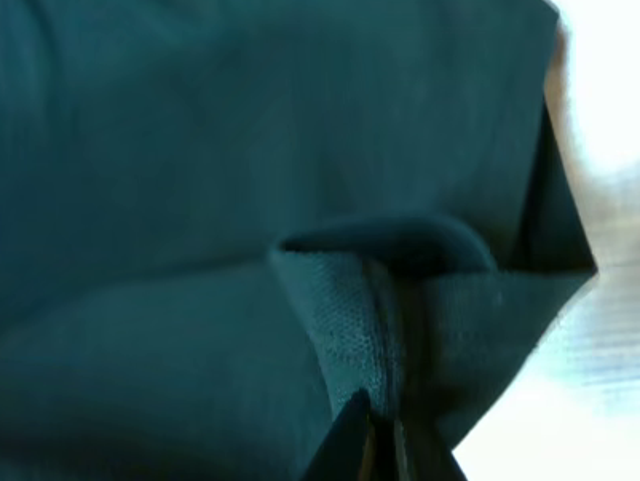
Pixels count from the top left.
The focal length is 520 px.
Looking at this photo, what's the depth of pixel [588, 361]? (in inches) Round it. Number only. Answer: 10
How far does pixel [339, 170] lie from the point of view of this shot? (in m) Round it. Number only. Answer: 0.31
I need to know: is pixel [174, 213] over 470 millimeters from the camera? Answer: No
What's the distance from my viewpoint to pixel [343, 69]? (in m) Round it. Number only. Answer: 0.30
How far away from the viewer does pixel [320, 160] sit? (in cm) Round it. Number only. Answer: 31
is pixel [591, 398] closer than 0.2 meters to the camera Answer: No
